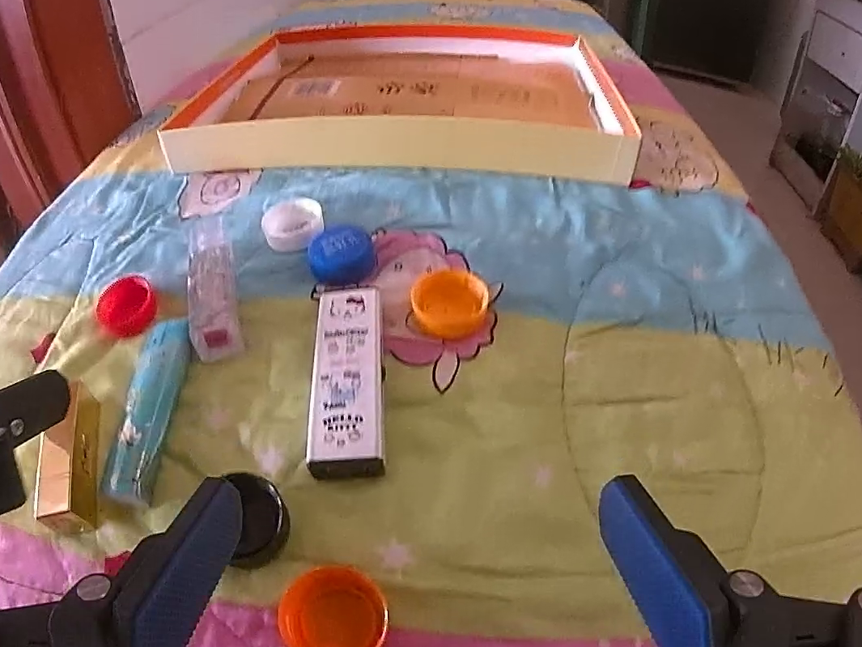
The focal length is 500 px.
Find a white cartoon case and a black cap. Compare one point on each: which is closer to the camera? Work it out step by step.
White cartoon case: pixel (349, 373), depth ≈ 17.4 cm
Black cap: pixel (260, 517), depth ≈ 14.3 cm
Comparison: 14.3 < 17.4
Closer: black cap
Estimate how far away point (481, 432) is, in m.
0.17
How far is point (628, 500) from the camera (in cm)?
9.7
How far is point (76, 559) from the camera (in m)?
0.14
